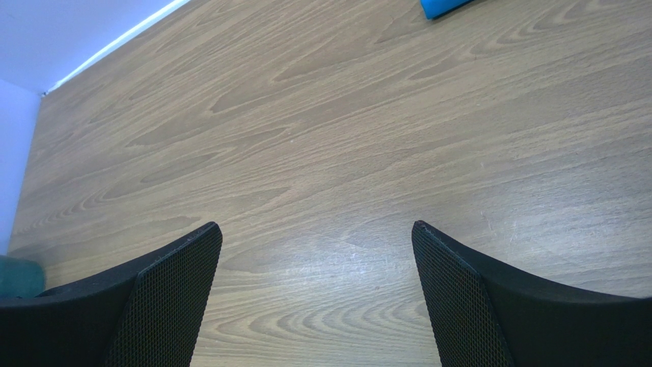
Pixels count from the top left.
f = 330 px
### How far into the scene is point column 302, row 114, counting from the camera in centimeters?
37.7 cm.

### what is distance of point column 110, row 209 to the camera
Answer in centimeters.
51.3 cm.

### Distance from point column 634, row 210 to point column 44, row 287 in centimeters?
76.5 cm.

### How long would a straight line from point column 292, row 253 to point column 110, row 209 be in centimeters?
35.1 cm.

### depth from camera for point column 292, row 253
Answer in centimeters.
33.8 cm.

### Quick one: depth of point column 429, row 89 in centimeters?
31.1 cm.

